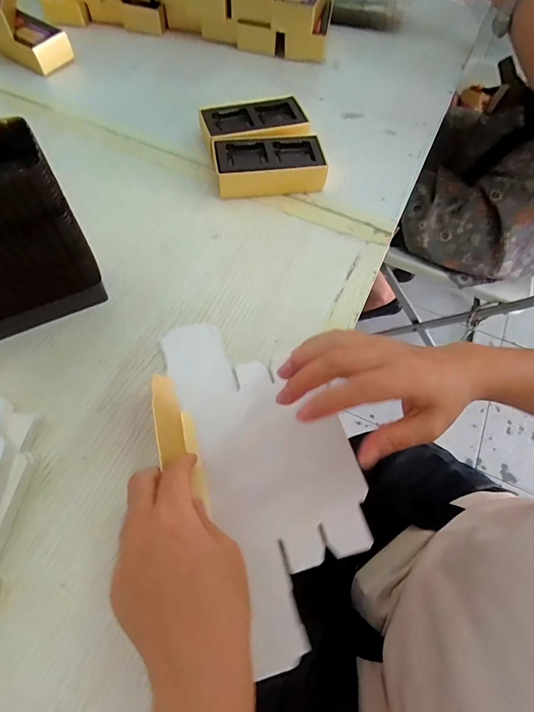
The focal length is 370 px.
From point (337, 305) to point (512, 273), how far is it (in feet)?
1.852

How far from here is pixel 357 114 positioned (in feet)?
1.604

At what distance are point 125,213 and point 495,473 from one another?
109.7cm

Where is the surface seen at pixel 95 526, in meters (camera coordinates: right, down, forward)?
(-0.120, 0.120, 0.255)

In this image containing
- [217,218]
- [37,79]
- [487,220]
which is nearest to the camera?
[217,218]

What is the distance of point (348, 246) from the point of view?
38.1 centimetres

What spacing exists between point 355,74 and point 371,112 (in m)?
0.079

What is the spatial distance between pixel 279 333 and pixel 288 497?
14.0cm

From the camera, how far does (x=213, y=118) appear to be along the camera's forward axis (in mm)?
422

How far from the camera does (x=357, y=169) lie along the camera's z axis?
43.5cm

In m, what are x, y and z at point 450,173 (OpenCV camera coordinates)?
(0.368, -0.365, 0.758)

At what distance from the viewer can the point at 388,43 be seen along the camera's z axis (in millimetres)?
569

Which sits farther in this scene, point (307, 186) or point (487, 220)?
point (487, 220)

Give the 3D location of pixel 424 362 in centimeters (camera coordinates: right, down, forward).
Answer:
(10.0, 0.4, 23.8)

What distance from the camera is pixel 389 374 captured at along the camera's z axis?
22.4 cm

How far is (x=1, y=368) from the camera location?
0.307m

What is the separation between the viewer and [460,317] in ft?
2.771

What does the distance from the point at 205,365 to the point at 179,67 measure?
1.549ft

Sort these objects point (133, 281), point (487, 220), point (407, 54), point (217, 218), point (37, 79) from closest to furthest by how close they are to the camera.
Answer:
point (133, 281) < point (217, 218) < point (37, 79) < point (407, 54) < point (487, 220)

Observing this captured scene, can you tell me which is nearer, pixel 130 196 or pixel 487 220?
pixel 130 196

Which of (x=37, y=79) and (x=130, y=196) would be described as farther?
(x=37, y=79)

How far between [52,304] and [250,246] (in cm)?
18.9

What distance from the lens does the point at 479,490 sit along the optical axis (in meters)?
0.400
